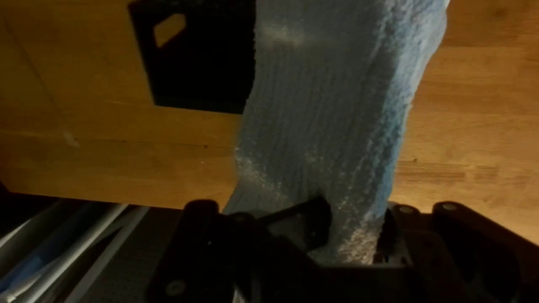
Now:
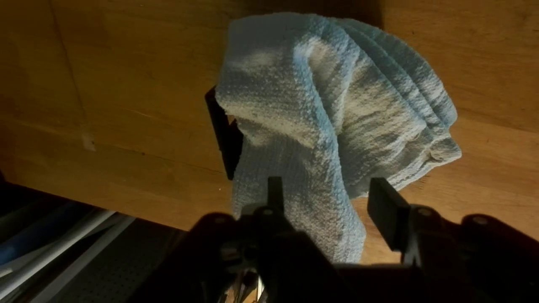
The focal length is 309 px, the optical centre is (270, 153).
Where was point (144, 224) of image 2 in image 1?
[154, 215]
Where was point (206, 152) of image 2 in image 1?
[180, 128]
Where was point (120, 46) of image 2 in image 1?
[74, 36]
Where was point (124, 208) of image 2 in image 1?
[120, 197]
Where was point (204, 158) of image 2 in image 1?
[180, 135]
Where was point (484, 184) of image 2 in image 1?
[448, 110]
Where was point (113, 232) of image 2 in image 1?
[126, 228]
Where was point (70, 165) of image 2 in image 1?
[60, 165]
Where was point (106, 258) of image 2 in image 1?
[124, 253]
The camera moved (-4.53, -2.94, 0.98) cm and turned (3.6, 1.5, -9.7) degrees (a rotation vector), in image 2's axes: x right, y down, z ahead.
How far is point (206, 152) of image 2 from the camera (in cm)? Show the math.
Match in image 1: (180, 128)
Lens distortion: small
Without the rotation = (180, 128) rotated by (-3.6, -1.5, 9.7) degrees = (176, 132)
Disparity in x = 176 - 206 = -30 px
Pixels from centre = 176 - 270 = -94 px
Depth = (focal length * move right - pixels from centre * move ahead) / disparity = (309 * (-4.53) - (-94) * 0.98) / (-30) = (-1399.77 - (-92.12)) / (-30) = -1307.65 / (-30) = 43.6 cm
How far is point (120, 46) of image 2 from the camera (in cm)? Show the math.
Match in image 1: (74, 36)
Lens distortion: small
Without the rotation = (74, 36) rotated by (-3.6, -1.5, 9.7) degrees = (88, 25)
Disparity in x = 88 - 120 = -32 px
Pixels from centre = 88 - 270 = -182 px
Depth = (focal length * move right - pixels from centre * move ahead) / disparity = (309 * (-4.53) - (-182) * 0.98) / (-32) = (-1399.77 - (-178.36)) / (-32) = -1221.41 / (-32) = 38.2 cm
